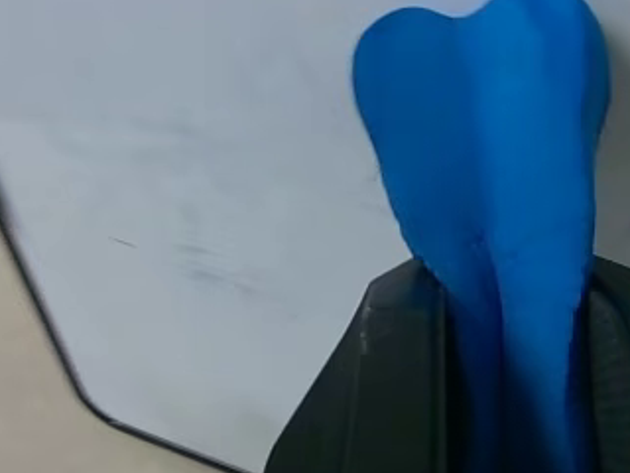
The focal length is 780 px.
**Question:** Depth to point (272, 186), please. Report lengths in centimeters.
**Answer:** Looks like 14 cm.

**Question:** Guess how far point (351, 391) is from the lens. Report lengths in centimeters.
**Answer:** Maybe 7 cm.

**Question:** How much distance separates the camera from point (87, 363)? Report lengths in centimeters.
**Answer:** It's 22 cm away.

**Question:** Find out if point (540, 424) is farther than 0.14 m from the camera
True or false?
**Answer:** false

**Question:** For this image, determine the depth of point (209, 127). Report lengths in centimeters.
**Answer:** Close to 14 cm.

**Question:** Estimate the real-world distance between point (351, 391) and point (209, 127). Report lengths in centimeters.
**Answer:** About 8 cm, straight-line.

